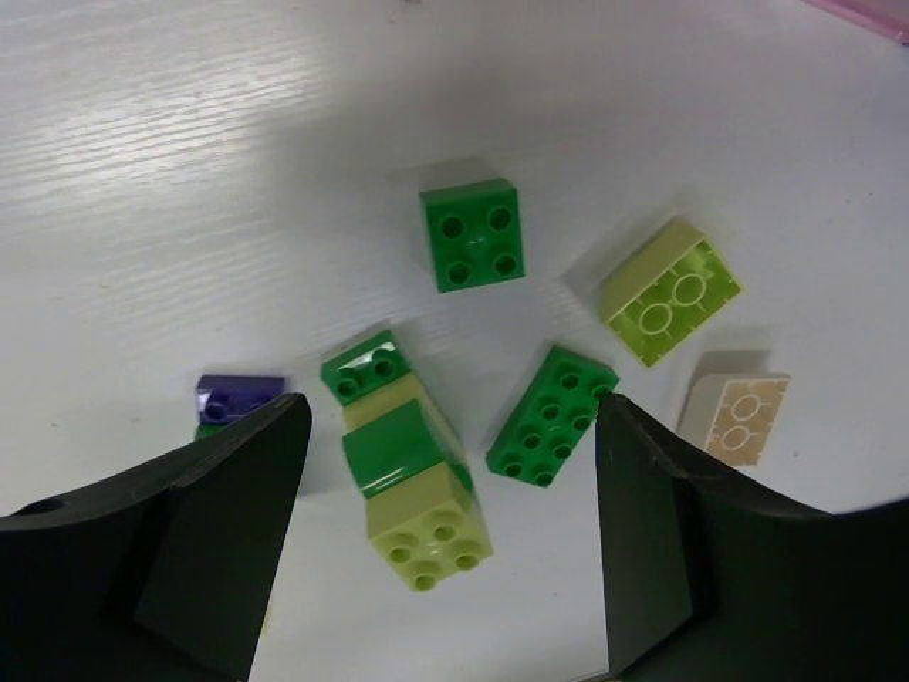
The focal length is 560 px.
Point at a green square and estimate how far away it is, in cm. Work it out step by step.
Position in the image: (469, 239)
Edges: (466, 185), (485, 284)
Size in the image = sqrt((485 - 466)**2 + (284 - 185)**2) = 101 px
Physical size ~ 3.4 cm
Depth = focal length * physical size / size in the image = 560 * 3.4 / 101 = 18.9 cm
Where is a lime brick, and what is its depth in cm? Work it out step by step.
Position in the image: (668, 291)
Edges: (615, 334), (713, 249)
Size in the image = sqrt((713 - 615)**2 + (334 - 249)**2) = 130 px
Physical size ~ 4.6 cm
Depth = focal length * physical size / size in the image = 560 * 4.6 / 130 = 19.8 cm
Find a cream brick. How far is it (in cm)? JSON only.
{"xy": [736, 417], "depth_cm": 24.1}
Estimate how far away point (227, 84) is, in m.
0.171
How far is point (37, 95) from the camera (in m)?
0.164
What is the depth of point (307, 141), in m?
0.182
